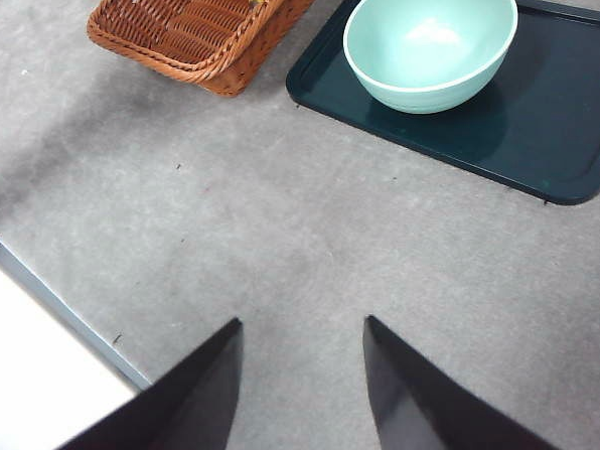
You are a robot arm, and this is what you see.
| sensor-to-basket at x=202, y=28 distance | 48 cm. |
| sensor-to-bowl at x=429, y=47 distance | 37 cm. |
| sensor-to-point x=354, y=16 distance | 35 cm. |
| measured distance the tray at x=535, y=123 to the basket at x=202, y=28 | 34 cm. |
